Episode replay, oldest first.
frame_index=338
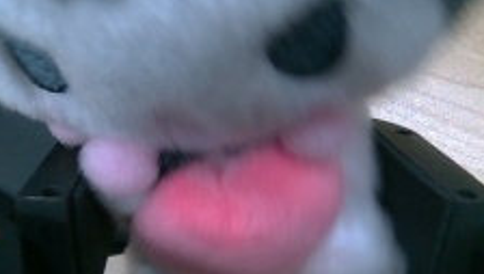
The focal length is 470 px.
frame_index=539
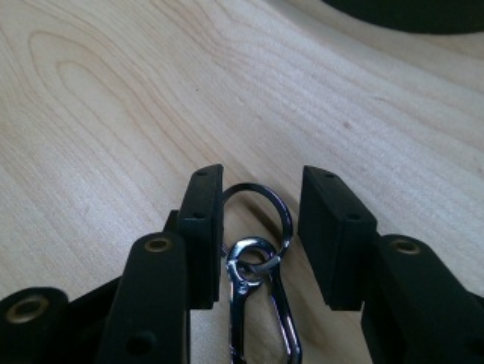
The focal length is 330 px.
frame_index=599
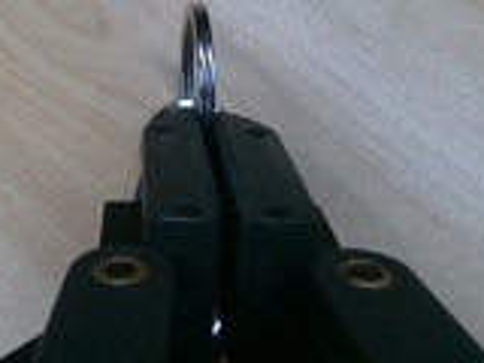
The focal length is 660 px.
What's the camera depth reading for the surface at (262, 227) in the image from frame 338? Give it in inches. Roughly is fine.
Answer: 3
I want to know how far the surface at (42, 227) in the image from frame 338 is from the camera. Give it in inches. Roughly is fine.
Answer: 3
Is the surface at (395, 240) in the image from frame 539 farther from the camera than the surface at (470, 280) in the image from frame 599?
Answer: no
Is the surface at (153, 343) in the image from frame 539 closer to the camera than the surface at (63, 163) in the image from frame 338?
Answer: yes
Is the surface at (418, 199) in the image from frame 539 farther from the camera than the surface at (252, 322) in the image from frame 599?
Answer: yes
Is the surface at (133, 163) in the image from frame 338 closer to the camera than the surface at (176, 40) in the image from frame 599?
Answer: yes
